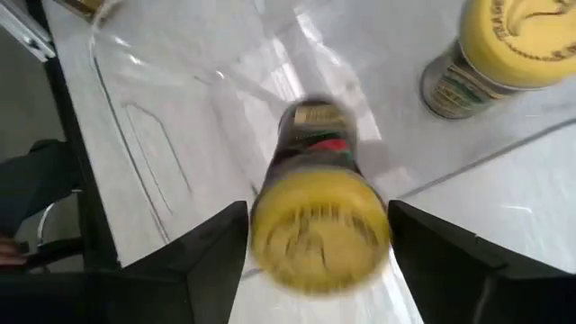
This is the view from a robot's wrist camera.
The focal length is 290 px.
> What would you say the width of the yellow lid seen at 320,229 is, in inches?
1.7
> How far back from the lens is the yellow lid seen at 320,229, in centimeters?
8.6
